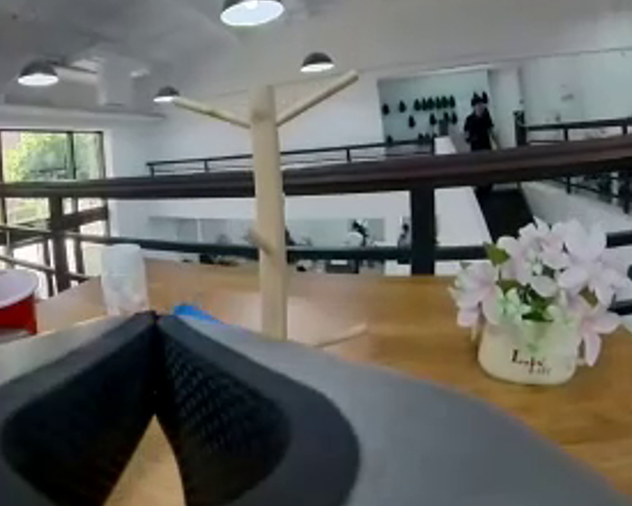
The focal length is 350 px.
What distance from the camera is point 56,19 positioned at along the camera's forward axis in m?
3.16

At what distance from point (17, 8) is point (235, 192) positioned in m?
4.51

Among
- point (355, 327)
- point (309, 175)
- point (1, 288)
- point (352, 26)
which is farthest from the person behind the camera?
point (352, 26)

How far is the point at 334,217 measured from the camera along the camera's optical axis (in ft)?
22.34

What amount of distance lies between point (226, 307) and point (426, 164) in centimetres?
57.7

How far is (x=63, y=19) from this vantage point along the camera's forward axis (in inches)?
128.61

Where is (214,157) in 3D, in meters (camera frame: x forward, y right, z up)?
(6.683, -1.959, 1.891)

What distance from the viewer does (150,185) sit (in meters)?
1.02

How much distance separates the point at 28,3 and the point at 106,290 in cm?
489.7

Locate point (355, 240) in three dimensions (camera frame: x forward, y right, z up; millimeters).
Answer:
(7153, 747, 232)

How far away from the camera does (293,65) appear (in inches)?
232.31

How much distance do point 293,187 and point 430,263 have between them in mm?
400

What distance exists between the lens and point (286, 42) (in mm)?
5712

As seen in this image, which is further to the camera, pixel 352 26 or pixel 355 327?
pixel 352 26

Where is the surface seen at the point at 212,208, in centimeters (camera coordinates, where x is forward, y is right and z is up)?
(710.1, -210.3, 88.9)

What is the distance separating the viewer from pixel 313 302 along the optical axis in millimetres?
691

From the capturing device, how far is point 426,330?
586 mm

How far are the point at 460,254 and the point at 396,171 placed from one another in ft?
0.87

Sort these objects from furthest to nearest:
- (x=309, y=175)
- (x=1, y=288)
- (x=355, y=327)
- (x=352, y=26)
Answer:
(x=352, y=26), (x=309, y=175), (x=355, y=327), (x=1, y=288)

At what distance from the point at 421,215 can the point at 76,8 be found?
200.47 inches

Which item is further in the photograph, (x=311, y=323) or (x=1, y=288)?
(x=311, y=323)

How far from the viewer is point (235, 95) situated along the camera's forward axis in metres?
6.15
